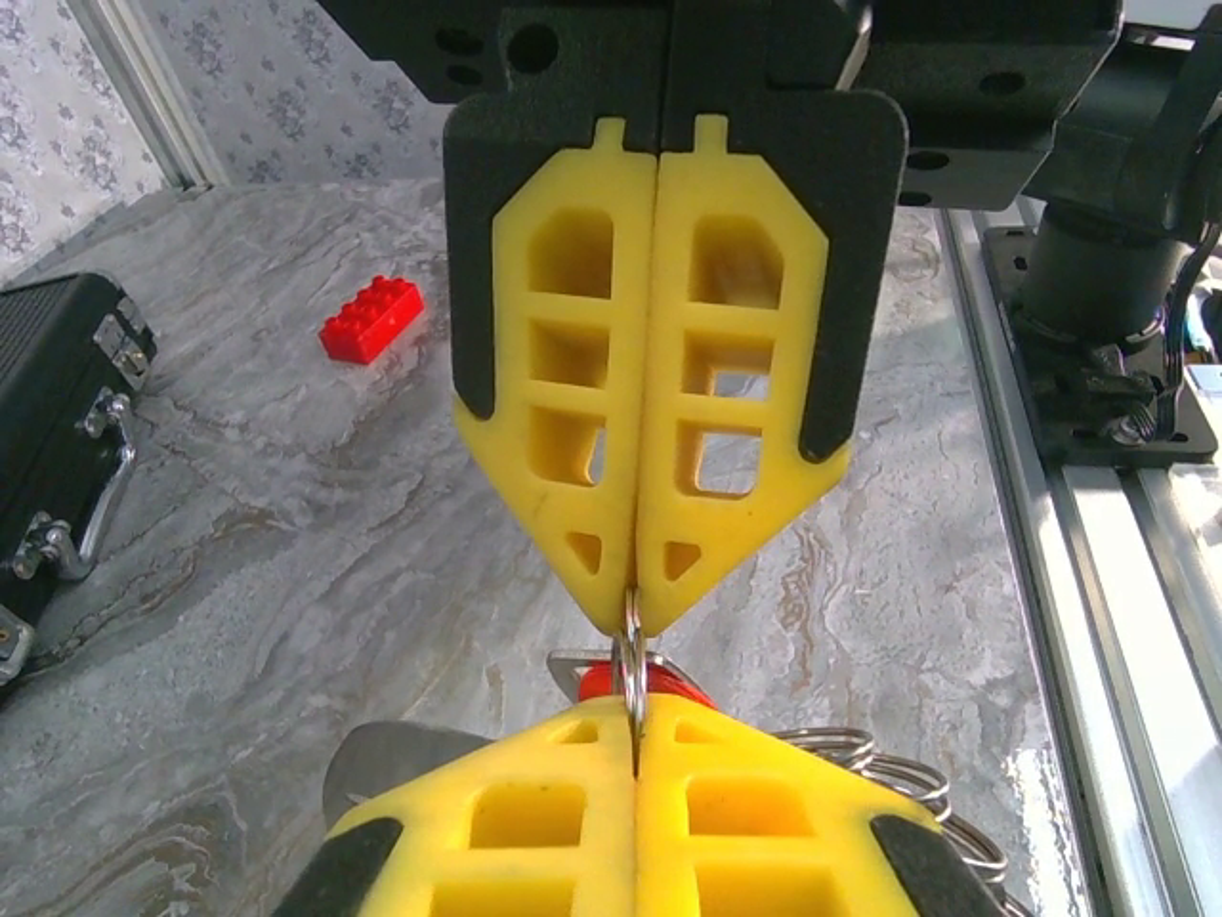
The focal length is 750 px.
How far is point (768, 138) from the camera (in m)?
0.081
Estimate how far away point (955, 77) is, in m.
0.101
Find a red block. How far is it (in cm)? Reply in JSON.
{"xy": [354, 335], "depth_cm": 44.8}
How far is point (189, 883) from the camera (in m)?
0.250
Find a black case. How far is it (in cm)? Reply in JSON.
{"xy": [79, 348], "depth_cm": 39.8}
